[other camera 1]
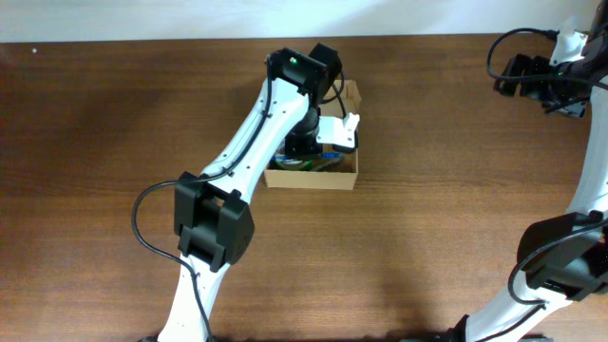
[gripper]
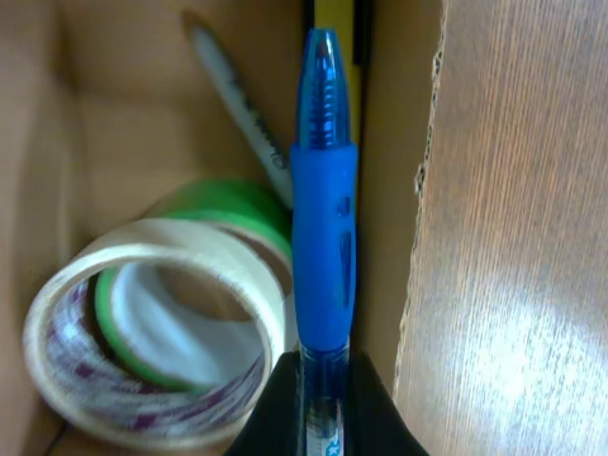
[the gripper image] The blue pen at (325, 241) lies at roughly 8.2 cm from the camera.
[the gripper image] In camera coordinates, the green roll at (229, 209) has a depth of 16.6 cm.
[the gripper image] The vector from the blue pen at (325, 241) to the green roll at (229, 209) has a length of 9.1 cm.
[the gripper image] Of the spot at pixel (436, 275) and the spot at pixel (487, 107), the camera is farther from the spot at pixel (436, 275).
